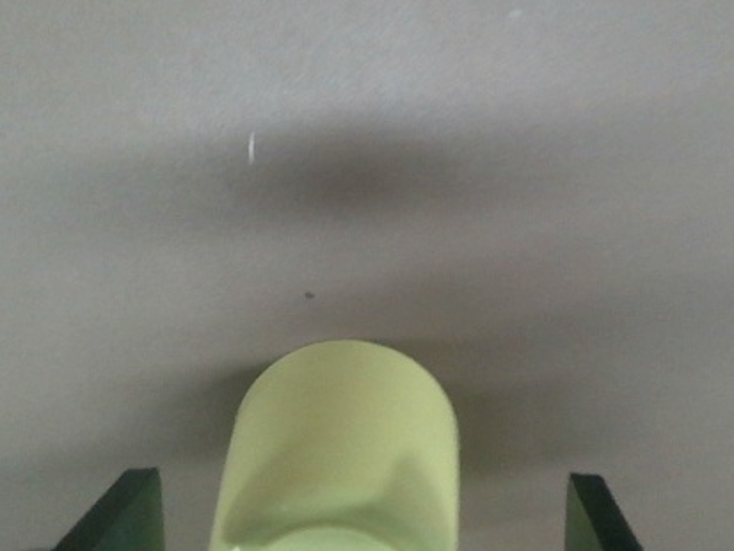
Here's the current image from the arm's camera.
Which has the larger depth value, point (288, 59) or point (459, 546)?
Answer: point (459, 546)
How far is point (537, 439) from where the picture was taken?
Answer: 238 mm
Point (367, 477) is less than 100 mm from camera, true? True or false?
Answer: false
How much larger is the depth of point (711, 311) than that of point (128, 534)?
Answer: 89 mm
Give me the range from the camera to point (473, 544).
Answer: 246 mm
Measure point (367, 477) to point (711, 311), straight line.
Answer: 140 mm
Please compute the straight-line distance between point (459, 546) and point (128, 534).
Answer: 140 mm
